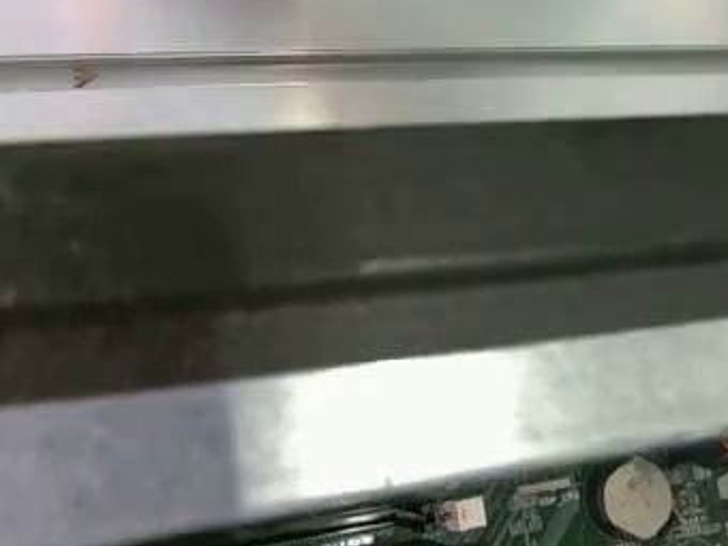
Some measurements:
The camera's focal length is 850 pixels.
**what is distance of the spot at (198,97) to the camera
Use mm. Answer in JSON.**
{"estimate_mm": 229}

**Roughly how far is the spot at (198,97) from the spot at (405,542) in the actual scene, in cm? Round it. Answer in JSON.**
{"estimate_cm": 13}

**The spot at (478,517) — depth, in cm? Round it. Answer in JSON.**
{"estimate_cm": 19}

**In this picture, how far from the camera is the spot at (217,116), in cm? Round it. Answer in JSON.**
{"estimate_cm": 23}

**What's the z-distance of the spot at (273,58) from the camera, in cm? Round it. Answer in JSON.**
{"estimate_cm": 24}

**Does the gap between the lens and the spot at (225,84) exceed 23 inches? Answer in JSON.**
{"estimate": false}

